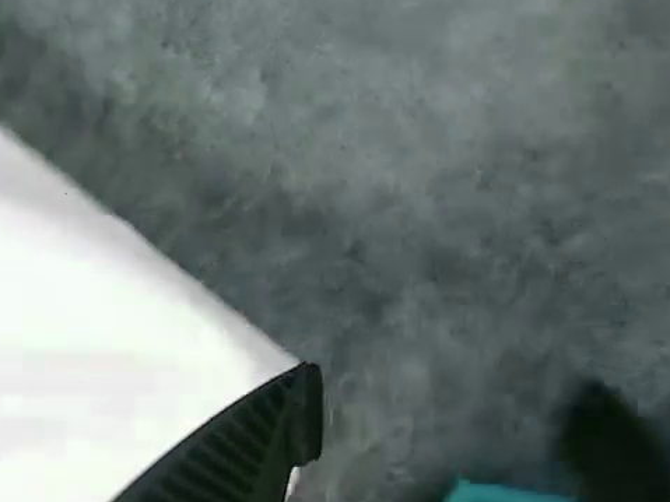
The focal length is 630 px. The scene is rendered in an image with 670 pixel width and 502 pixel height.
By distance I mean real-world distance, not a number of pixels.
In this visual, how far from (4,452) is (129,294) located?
57 mm

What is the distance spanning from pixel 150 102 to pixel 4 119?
0.037 metres

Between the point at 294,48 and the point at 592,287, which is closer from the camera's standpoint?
the point at 294,48

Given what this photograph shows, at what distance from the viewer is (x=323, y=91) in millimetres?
185

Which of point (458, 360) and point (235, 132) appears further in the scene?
point (458, 360)

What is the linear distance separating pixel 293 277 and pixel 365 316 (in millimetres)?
26

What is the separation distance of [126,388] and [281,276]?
54 mm

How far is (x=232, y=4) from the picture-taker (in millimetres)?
177

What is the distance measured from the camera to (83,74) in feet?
0.577

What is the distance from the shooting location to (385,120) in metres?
0.188

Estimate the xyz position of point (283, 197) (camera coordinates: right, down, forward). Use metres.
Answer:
(-0.015, -0.016, 0.189)

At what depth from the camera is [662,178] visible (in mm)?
204

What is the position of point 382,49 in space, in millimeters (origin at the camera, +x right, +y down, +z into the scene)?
(14, -58, 185)

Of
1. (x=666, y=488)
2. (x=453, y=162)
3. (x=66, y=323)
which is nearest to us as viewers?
(x=666, y=488)

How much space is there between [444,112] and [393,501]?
13.0 centimetres

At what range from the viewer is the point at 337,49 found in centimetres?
18.3

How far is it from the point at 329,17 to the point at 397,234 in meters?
0.065

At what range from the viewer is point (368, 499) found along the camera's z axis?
0.689ft

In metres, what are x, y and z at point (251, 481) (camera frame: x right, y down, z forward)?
(-0.013, 0.036, 0.097)

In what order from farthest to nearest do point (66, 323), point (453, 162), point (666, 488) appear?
point (453, 162) → point (66, 323) → point (666, 488)

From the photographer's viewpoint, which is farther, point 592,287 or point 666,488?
point 592,287

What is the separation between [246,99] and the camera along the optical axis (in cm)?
18.2

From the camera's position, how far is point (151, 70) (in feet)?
0.584
